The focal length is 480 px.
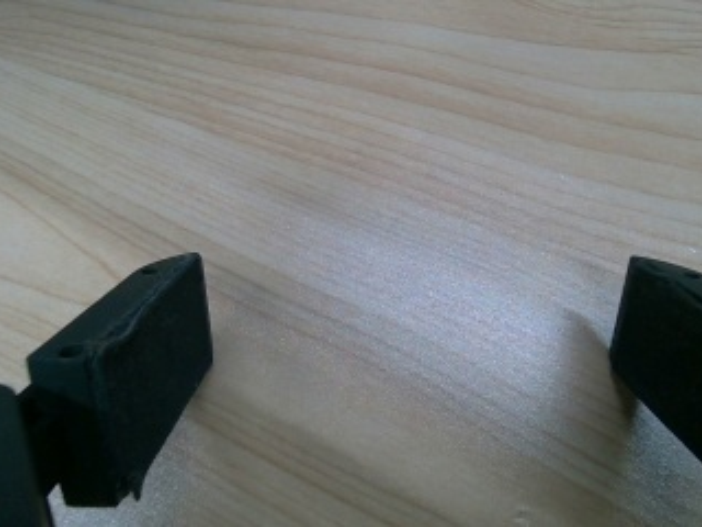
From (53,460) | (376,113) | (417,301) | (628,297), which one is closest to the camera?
(53,460)

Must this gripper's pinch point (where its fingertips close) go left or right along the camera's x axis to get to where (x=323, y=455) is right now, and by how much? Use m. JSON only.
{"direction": "left", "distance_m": 0.019}

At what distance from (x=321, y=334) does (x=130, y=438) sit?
0.146ft

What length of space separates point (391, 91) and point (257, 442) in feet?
0.314

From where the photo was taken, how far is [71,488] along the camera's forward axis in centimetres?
6.3

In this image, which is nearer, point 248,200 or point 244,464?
point 244,464

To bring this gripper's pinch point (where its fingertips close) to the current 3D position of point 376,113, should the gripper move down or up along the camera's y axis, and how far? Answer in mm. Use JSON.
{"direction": "up", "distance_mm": 47}

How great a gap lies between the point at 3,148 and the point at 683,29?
7.72 inches

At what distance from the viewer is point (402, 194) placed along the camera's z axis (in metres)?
0.117

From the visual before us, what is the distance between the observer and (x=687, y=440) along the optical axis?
70 millimetres

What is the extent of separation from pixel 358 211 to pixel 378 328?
29mm

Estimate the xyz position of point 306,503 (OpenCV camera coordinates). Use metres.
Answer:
(-0.008, 0.044, 0.087)

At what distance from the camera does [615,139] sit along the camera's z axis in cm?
12.2

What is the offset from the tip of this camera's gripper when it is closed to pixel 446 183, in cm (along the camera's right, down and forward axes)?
(1.0, -2.6, 0.5)

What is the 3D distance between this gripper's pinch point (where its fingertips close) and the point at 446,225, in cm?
1.8

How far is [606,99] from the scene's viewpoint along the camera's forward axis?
0.420 feet

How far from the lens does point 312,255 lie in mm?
110

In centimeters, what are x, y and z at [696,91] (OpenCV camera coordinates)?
(9.6, -4.8, 12.8)

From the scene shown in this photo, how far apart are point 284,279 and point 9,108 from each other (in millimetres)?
95

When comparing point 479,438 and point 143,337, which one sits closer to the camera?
point 143,337

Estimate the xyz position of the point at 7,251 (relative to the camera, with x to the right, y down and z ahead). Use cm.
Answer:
(-8.0, -0.3, 11.3)

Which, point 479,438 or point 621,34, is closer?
point 479,438

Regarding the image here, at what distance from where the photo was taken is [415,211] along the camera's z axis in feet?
0.374

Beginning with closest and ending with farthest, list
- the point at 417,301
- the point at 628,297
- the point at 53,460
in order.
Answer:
1. the point at 53,460
2. the point at 628,297
3. the point at 417,301

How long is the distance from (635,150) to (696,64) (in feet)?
0.133

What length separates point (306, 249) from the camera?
111mm

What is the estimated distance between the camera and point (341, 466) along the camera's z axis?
3.53 inches
